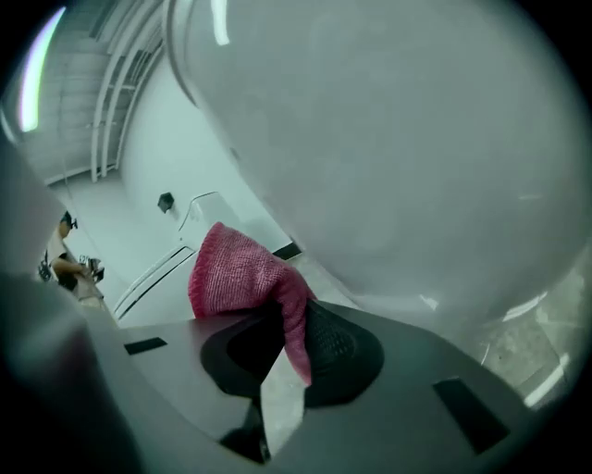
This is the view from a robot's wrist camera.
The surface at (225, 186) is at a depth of 85.5 centimetres.
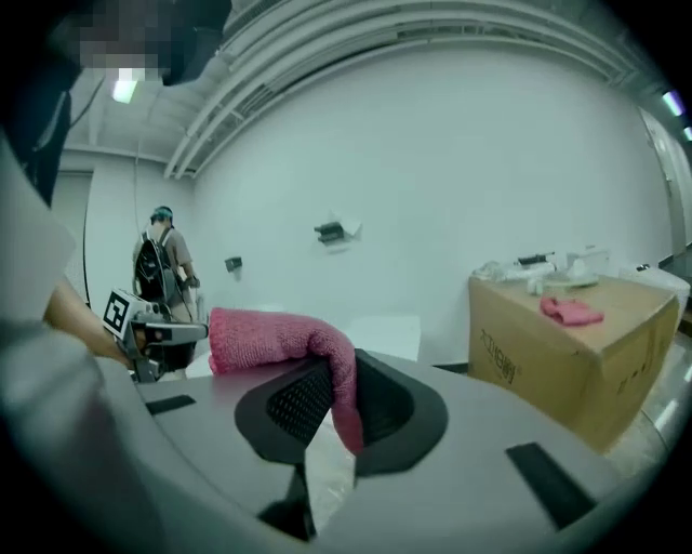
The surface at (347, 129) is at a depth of 92.7 centimetres.
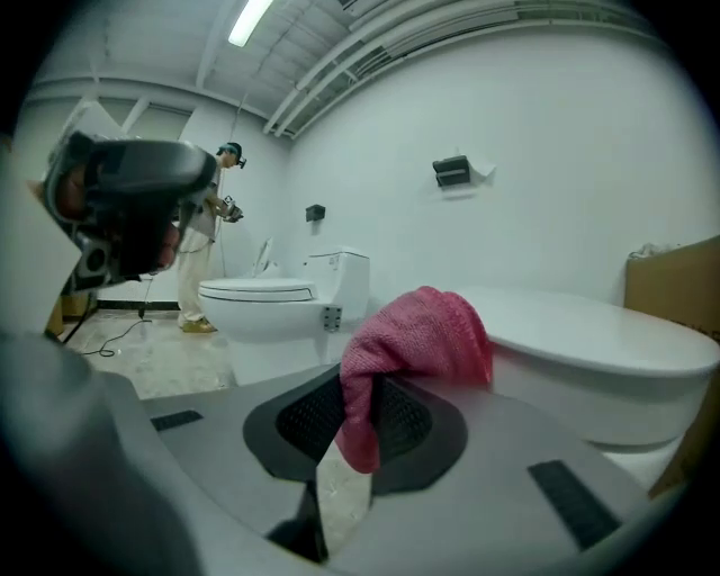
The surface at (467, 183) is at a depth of 67.2 centimetres.
